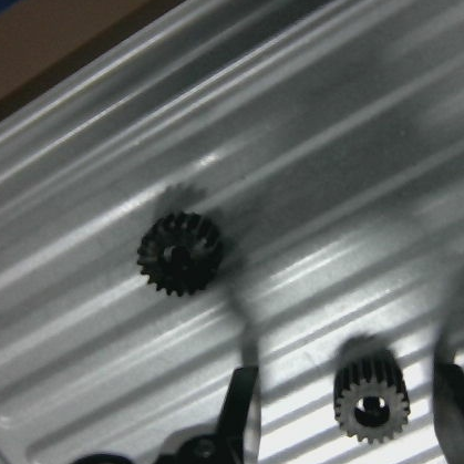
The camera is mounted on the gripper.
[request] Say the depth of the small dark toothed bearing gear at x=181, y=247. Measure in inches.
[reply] 5.4
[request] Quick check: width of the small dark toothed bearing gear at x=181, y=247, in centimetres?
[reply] 2.1
